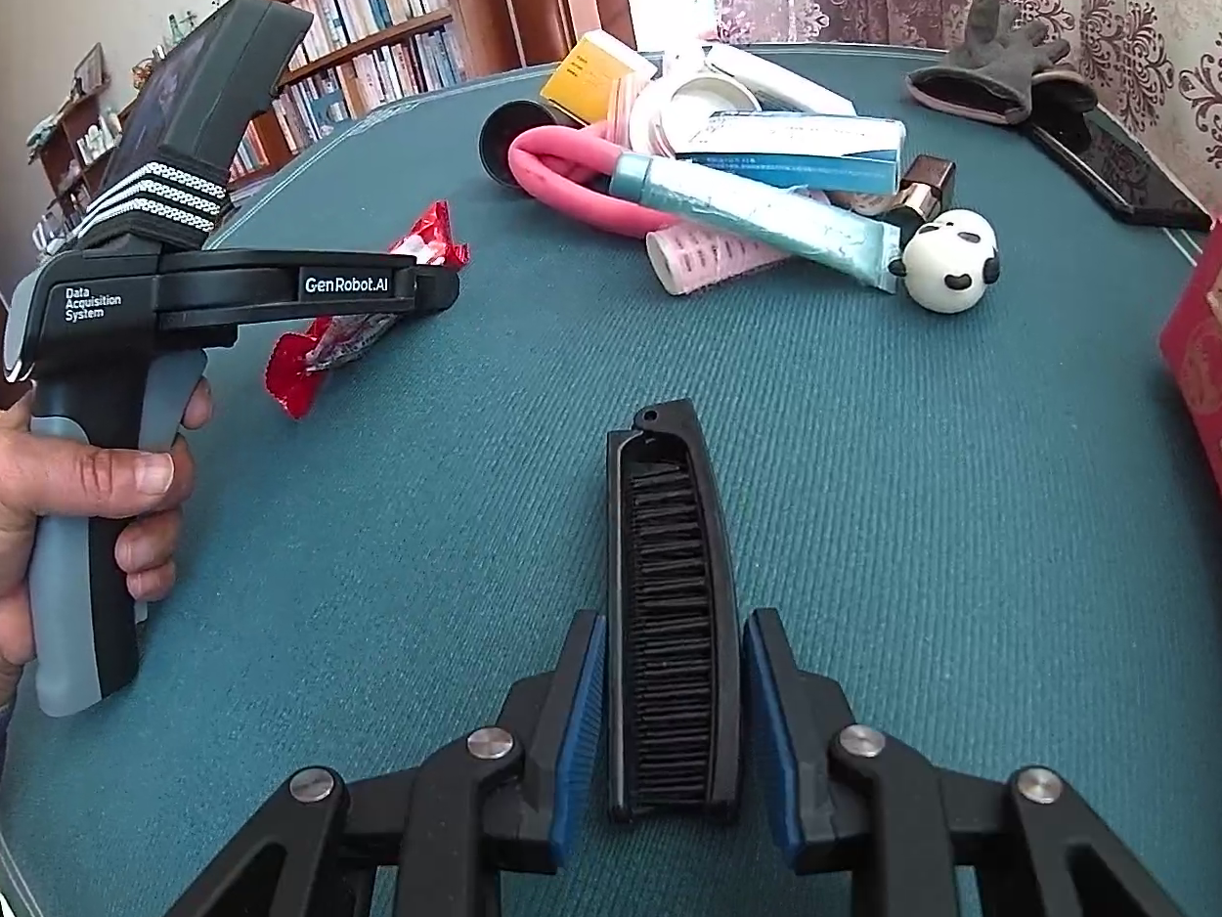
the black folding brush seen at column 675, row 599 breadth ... 2.7 cm
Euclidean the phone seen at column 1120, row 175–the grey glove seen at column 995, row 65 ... 12.8 cm
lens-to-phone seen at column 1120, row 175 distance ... 23.5 cm
